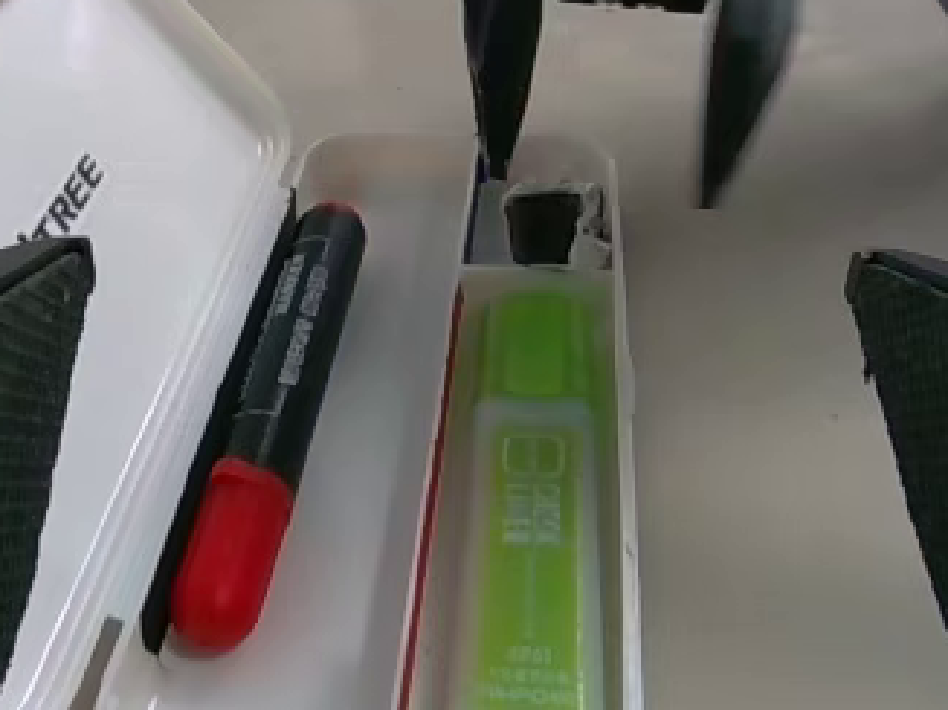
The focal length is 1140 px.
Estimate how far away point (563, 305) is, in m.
0.264
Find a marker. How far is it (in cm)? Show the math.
Pixel: (239, 525)
Edges: (236, 415), (311, 439)
Span in the image = √((311 − 236)² + (439 − 415)²) = 79 px
Actual span ≈ 1.6 cm
Distance from the camera = focal length × actual span ÷ span in the image = 1140 × 1.6 ÷ 79 = 23.1 cm
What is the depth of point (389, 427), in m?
0.239
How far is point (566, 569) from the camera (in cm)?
20.7
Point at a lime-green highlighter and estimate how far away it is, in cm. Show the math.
Pixel: (529, 627)
Edges: (468, 547), (598, 547)
Span in the image = 598 − 468 = 130 px
Actual span ≈ 2.4 cm
Distance from the camera = focal length × actual span ÷ span in the image = 1140 × 2.4 ÷ 130 = 21.0 cm
